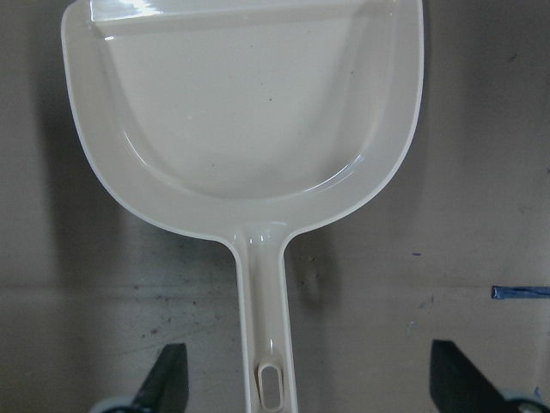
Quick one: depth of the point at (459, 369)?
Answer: 123 millimeters
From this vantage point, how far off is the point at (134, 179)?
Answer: 282 millimeters
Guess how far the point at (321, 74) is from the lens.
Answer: 285 millimeters
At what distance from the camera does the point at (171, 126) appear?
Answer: 292 millimeters
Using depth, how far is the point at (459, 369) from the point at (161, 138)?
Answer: 243 millimeters
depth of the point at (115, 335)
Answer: 322 millimeters
